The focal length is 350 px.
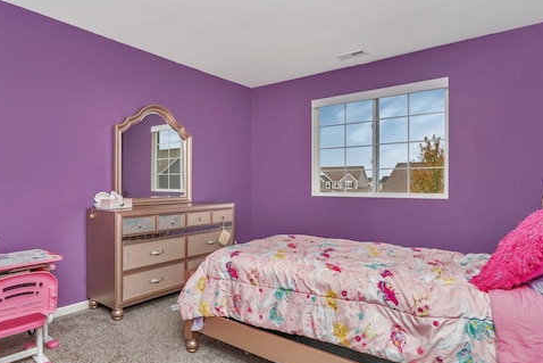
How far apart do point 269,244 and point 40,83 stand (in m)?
2.32

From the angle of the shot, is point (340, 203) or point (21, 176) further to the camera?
point (340, 203)

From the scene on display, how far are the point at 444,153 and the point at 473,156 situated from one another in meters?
0.27

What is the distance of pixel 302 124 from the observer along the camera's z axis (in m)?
4.57

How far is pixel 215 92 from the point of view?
4482mm

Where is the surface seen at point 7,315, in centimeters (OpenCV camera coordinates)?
(-154, 78, 196)

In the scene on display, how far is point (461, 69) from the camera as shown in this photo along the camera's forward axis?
3484 millimetres

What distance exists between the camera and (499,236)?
3339mm

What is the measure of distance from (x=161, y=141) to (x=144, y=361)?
224 centimetres

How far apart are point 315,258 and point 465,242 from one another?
198cm

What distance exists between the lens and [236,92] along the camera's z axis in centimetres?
483

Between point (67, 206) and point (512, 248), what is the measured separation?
3.19m

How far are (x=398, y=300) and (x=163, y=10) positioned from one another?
8.69ft

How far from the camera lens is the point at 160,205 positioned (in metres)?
3.66

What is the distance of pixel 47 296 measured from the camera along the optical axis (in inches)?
83.3

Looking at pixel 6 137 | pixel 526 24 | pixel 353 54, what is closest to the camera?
pixel 6 137

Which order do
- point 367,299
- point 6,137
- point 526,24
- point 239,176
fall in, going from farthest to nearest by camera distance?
point 239,176, point 526,24, point 6,137, point 367,299

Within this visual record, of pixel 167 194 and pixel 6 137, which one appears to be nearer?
pixel 6 137

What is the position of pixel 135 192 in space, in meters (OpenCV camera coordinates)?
(-1.37, 0.11, 3.45)

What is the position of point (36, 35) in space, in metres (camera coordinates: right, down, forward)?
(-1.94, -1.20, 2.75)

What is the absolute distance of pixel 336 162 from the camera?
4405 mm

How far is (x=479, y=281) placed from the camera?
1726 millimetres

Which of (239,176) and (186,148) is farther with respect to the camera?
(239,176)
